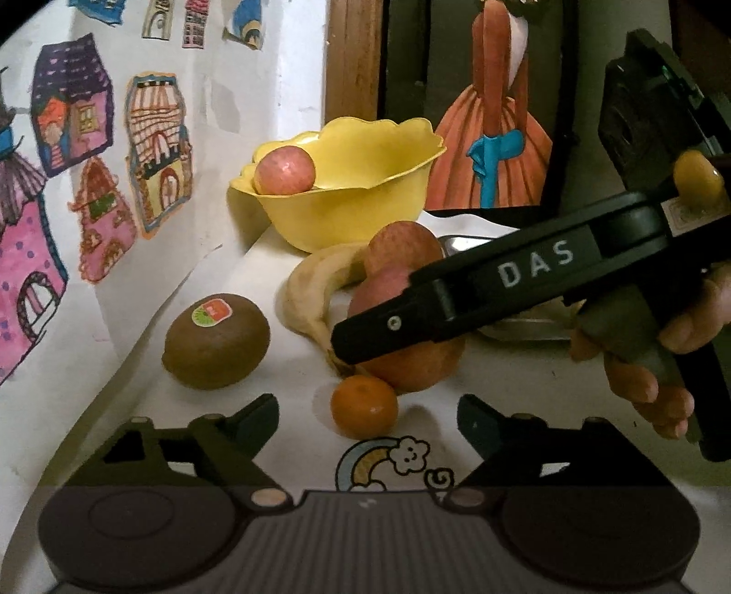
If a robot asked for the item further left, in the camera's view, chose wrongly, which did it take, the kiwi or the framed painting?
the framed painting

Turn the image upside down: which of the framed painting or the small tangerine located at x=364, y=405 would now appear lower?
the framed painting

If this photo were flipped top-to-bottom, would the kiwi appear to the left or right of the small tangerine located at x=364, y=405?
left

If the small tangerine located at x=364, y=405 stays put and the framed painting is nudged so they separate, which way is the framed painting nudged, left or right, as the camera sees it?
right

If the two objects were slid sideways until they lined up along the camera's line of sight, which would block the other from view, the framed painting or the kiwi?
the kiwi

